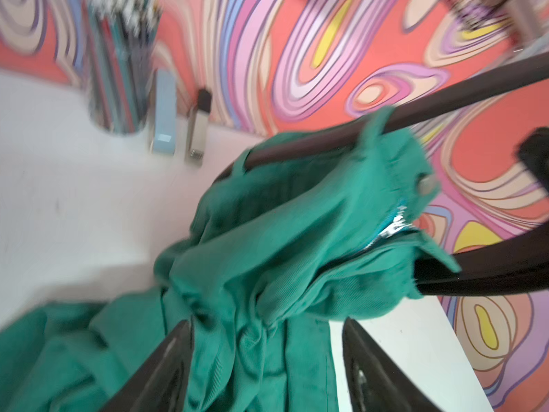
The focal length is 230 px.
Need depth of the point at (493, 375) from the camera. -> 58.5 cm.
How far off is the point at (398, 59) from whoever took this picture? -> 54.0 cm.
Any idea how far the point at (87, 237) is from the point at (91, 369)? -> 15.4 cm.
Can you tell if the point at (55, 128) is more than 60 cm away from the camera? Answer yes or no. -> No.
